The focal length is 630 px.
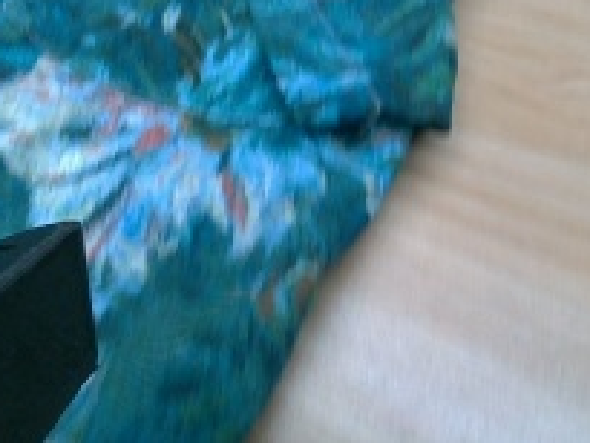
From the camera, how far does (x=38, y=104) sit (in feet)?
0.542

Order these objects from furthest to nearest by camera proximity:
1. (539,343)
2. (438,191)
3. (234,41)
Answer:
(234,41), (438,191), (539,343)

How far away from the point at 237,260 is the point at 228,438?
3.6 cm

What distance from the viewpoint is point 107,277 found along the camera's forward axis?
13.9 cm

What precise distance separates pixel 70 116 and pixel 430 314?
0.104 meters

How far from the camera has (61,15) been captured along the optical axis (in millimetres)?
192

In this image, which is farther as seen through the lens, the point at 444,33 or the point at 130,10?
the point at 130,10

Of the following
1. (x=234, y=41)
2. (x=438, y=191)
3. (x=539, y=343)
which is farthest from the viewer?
(x=234, y=41)

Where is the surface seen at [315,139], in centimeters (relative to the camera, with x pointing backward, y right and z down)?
(-15.3, 0.5, -2.0)

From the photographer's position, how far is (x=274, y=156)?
15.1 centimetres

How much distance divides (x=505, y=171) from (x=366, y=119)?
0.045 metres

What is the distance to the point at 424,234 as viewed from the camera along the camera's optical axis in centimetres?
15.5

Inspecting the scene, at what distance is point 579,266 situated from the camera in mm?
151

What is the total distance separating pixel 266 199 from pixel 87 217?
0.138 feet

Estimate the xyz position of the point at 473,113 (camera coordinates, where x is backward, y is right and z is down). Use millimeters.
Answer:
(-181, 53, -32)

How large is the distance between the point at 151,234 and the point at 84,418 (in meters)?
0.045

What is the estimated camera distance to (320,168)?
0.143 m

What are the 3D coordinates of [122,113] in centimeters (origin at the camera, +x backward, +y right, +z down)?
(-16.7, -4.5, -2.9)

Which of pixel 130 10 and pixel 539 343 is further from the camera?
pixel 130 10

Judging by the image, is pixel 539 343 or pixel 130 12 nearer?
pixel 539 343

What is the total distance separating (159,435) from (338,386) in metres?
0.039

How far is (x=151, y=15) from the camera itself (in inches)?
7.46

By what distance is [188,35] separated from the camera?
0.605ft
